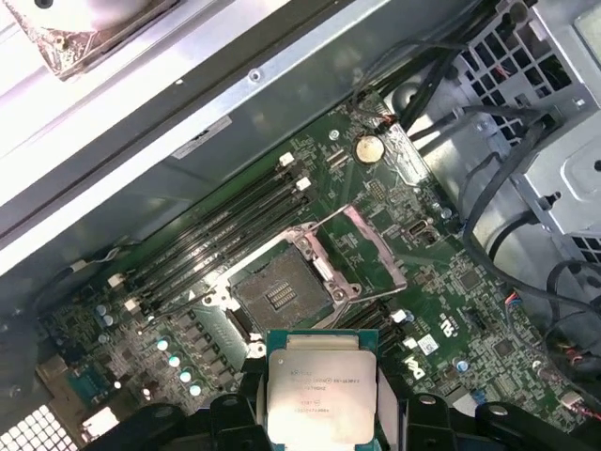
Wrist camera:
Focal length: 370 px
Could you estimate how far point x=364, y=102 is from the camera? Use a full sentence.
Along the camera's viewing axis, point x=364, y=102 is 0.276 m out.
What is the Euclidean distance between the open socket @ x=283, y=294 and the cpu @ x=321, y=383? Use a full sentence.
The distance separating the open socket @ x=283, y=294 and the cpu @ x=321, y=383 is roughly 0.137 m.
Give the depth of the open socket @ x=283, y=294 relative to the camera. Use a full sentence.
The z-distance from the camera to the open socket @ x=283, y=294 is 0.277 m.
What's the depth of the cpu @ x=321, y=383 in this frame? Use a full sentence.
The z-distance from the camera to the cpu @ x=321, y=383 is 0.142 m.
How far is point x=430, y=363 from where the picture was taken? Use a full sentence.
The z-distance from the camera to point x=430, y=363 is 0.283 m.
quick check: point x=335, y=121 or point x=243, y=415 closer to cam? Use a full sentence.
In the depth comparison of point x=335, y=121 and point x=243, y=415, the closer one is point x=243, y=415.
